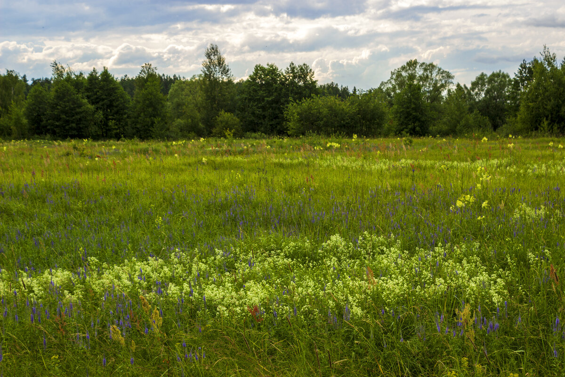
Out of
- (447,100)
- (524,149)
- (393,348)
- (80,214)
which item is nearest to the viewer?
(393,348)

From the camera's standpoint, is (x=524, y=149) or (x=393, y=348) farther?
(x=524, y=149)

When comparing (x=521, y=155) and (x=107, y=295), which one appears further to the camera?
(x=521, y=155)

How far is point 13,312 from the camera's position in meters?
2.46

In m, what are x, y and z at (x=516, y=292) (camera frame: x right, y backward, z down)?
(1.84, -2.45, 0.82)

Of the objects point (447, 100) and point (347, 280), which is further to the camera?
point (447, 100)

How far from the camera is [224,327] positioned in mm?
2250

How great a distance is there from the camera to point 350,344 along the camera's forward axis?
6.93 ft

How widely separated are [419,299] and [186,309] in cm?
181

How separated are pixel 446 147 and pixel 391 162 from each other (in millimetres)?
5957

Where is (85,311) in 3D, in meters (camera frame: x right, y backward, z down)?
(-1.51, -2.40, 0.95)

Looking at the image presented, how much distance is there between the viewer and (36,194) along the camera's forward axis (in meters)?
5.68

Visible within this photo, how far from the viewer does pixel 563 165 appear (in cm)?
715

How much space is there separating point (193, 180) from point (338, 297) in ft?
16.4

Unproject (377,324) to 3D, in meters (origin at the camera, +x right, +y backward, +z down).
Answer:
(0.67, -2.18, 0.95)

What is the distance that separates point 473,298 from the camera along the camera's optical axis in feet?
7.64

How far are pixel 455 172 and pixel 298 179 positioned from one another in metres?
3.38

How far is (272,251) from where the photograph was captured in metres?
3.36

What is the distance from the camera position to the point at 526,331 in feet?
6.58

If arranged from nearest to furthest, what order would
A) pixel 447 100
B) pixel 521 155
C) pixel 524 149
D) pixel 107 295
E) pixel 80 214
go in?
pixel 107 295 < pixel 80 214 < pixel 521 155 < pixel 524 149 < pixel 447 100

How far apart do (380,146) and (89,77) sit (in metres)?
52.0

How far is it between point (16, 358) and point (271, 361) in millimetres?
1687

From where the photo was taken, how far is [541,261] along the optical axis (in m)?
2.80
